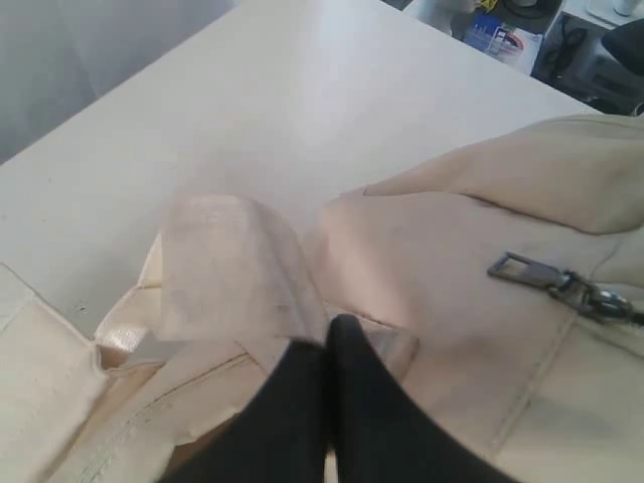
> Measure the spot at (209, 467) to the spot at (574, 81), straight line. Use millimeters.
Approximately 3197 mm.
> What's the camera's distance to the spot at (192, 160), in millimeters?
Approximately 469 mm.
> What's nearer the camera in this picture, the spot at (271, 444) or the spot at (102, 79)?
The spot at (271, 444).
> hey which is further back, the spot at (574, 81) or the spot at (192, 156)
The spot at (574, 81).
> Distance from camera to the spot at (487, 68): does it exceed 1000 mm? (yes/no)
No.
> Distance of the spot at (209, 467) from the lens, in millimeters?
Approximately 61 mm.
